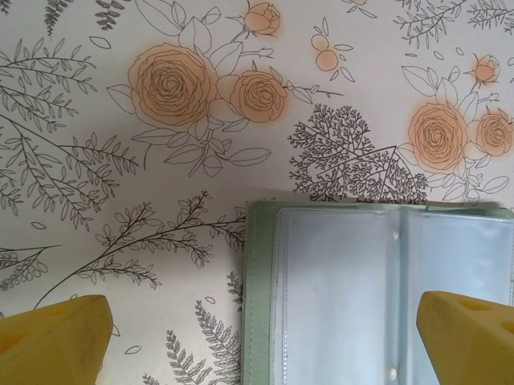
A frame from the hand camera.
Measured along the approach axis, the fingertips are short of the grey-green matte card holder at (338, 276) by 56 millimeters.
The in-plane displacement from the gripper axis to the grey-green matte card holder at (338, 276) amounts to 38 millimeters right and 37 millimeters down.
